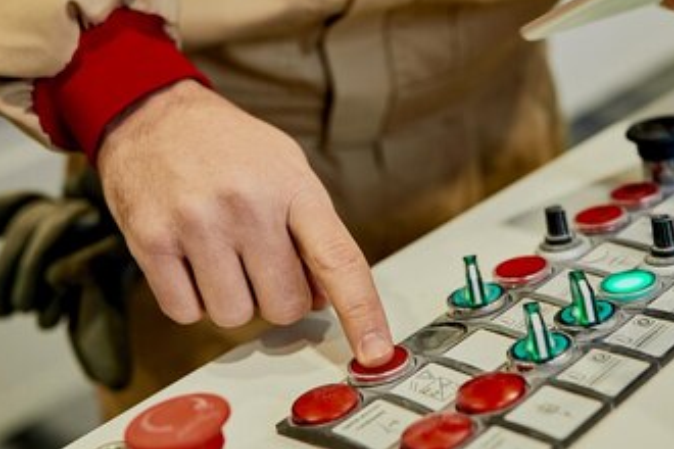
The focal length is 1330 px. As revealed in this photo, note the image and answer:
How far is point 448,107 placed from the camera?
3.32 feet

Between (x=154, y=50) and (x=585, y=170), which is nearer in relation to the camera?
(x=154, y=50)

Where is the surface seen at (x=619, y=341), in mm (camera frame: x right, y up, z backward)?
(131, -55, -611)

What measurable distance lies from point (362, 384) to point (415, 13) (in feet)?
1.23

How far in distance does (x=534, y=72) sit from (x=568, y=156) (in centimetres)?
19

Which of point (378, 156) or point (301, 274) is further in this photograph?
point (378, 156)

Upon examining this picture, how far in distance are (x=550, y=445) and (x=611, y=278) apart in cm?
14

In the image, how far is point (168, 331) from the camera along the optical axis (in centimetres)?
95

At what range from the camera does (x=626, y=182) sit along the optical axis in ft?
2.73

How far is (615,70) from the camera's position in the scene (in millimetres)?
2348

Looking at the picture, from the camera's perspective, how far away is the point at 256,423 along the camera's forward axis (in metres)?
0.63

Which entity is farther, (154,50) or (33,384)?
(33,384)

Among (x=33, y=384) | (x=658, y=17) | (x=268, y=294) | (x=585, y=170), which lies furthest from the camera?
(x=658, y=17)

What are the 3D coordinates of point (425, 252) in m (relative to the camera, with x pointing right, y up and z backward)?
(0.05, -0.02, -0.80)

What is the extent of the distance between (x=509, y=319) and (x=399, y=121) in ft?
1.14

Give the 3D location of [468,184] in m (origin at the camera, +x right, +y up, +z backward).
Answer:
(0.10, 0.03, -1.04)

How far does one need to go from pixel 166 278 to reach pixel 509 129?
17.8 inches

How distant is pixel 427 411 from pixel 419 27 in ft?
1.35

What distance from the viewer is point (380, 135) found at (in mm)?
976

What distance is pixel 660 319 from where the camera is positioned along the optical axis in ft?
2.05

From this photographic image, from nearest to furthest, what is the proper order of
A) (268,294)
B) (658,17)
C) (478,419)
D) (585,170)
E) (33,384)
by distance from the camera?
(478,419)
(268,294)
(585,170)
(33,384)
(658,17)

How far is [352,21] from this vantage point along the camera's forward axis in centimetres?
90

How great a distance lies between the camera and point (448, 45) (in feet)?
3.13
